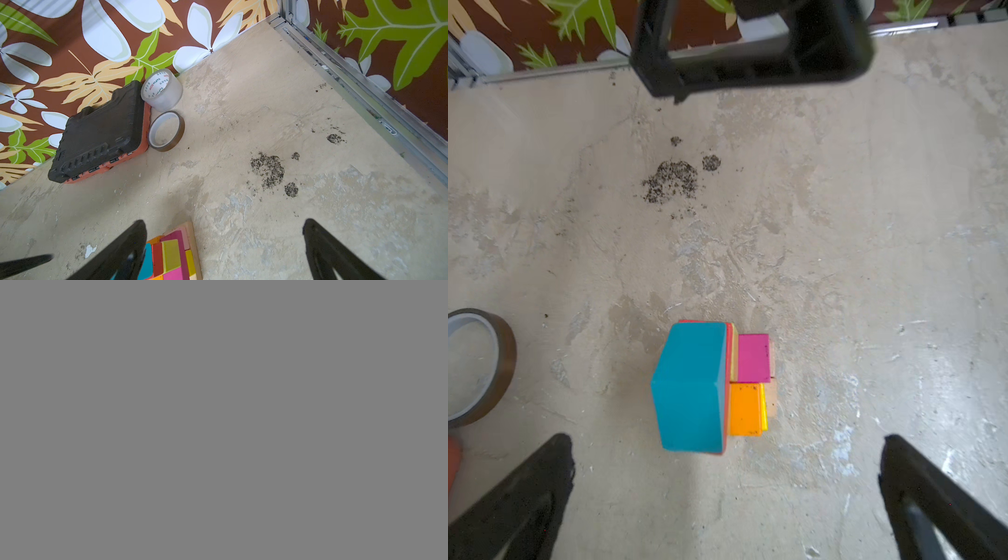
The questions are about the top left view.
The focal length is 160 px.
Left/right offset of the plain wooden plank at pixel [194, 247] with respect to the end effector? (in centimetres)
Should be 4 centimetres left.
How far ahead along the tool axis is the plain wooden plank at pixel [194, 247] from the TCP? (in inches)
Approx. 3 inches.
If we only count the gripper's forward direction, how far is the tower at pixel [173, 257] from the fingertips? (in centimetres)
About 5 centimetres, forward only.
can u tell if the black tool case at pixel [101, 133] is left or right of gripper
Confirmed: left.
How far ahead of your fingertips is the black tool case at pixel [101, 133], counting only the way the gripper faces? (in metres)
0.27 metres or so.
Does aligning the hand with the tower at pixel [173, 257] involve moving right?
No
